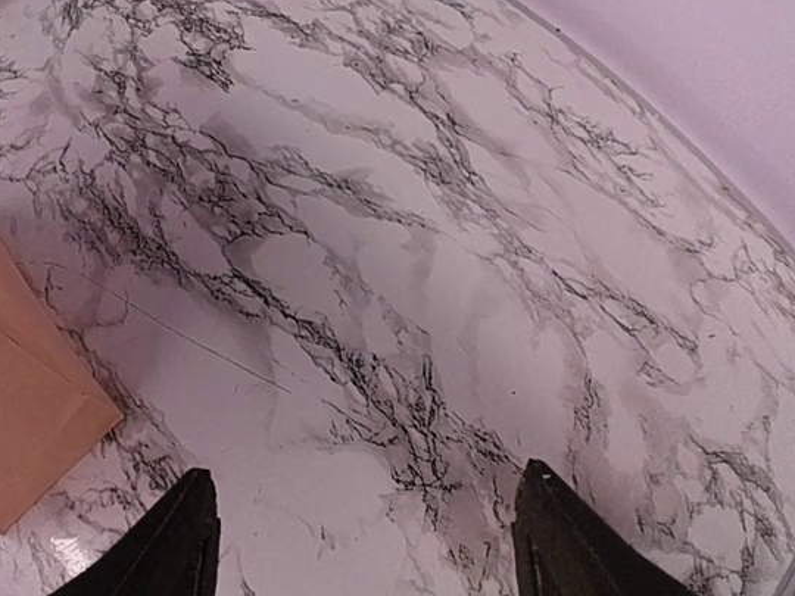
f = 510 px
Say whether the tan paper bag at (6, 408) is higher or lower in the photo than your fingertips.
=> Higher
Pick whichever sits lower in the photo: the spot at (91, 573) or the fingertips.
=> The spot at (91, 573)
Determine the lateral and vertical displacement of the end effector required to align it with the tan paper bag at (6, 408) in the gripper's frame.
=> 0.142 metres left and 0.043 metres down
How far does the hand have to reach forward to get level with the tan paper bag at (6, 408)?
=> Approximately 0.054 metres
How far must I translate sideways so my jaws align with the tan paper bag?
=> 0.142 metres left
